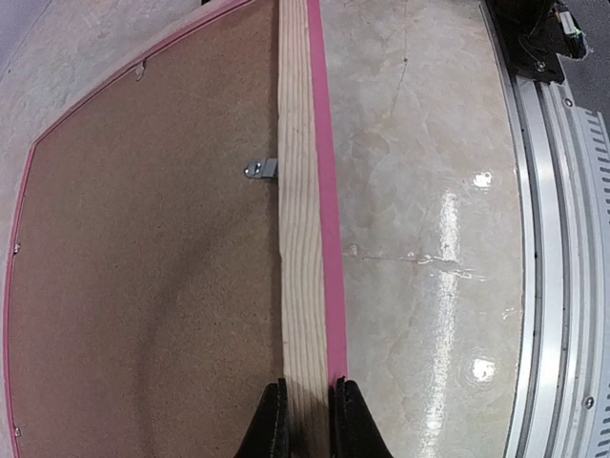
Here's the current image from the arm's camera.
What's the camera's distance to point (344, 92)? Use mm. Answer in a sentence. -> In camera coordinates, point (344, 92) has a depth of 269 mm.
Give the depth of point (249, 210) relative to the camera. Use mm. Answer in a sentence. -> The camera is separated from point (249, 210) by 125 mm.
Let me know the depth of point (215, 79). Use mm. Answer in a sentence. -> From where the picture was taken, point (215, 79) is about 155 mm away.
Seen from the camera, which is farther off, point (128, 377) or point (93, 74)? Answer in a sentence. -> When point (128, 377) and point (93, 74) are compared by camera distance, the farther is point (93, 74).
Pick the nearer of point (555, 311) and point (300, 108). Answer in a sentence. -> Of point (555, 311) and point (300, 108), the camera is closer to point (300, 108).
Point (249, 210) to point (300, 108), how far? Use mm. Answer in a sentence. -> As the crow flies, point (249, 210) to point (300, 108) is 42 mm.
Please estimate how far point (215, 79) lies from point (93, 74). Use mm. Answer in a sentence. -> The distance of point (215, 79) from point (93, 74) is about 276 mm.
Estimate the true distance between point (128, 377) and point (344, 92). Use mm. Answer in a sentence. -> Taking depth into account, point (128, 377) and point (344, 92) are 259 mm apart.
